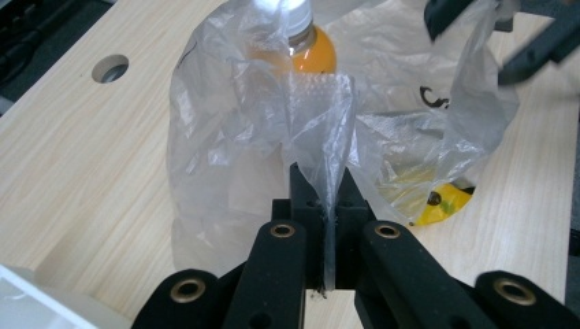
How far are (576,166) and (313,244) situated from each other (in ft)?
1.101

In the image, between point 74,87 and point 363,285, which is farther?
point 74,87

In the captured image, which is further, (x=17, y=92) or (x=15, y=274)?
(x=17, y=92)

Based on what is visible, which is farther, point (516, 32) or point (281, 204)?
point (516, 32)

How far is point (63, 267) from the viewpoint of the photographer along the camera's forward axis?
272 mm

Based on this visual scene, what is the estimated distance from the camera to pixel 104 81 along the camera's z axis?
387mm

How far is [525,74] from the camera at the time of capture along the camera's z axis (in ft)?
0.433

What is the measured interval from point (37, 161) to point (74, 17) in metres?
1.669

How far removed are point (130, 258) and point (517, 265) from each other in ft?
1.079

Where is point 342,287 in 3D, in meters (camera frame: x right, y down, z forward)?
(0.014, 0.034, 0.081)

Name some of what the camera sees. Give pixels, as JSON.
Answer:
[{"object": "film", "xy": [322, 137]}]

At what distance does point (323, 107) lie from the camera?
0.096 meters

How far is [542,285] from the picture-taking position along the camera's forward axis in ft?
0.746

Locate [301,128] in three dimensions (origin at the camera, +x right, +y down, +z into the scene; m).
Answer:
(0.004, -0.012, 0.099)

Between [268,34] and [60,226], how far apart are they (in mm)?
283

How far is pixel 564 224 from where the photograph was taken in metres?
0.245

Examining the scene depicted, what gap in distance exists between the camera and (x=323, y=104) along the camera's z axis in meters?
0.096

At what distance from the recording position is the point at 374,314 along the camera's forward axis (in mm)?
68
